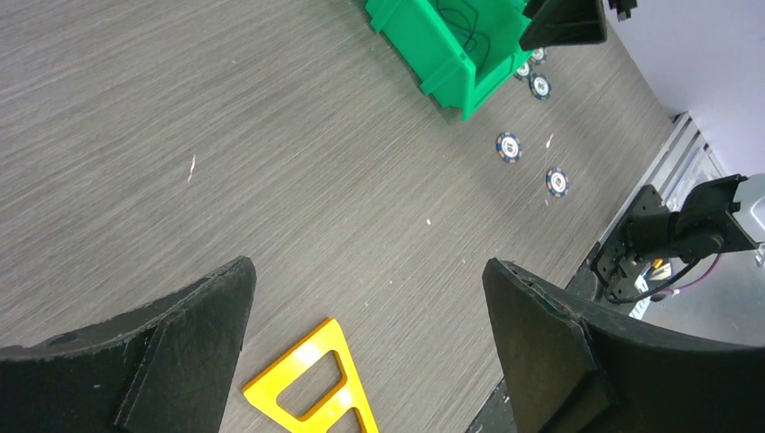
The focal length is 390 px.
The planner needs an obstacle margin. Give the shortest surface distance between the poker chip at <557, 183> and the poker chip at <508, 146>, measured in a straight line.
5.0 cm.
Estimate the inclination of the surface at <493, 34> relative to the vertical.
0°.
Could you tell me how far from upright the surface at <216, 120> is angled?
90°.
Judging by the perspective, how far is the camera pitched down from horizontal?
63°.
